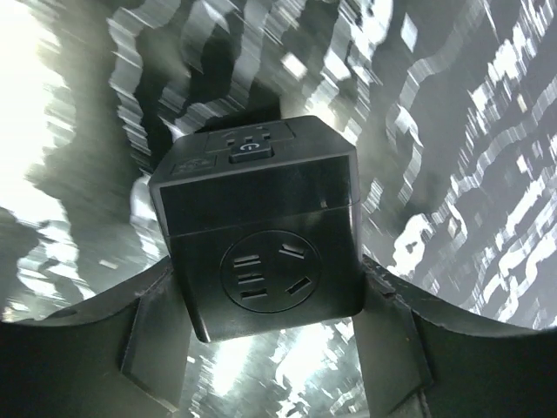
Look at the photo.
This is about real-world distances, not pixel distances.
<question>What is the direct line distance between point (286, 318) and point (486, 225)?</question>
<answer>0.206 meters</answer>
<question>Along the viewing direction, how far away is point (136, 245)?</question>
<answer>0.158 meters</answer>
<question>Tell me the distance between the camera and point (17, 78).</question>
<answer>0.113 meters</answer>
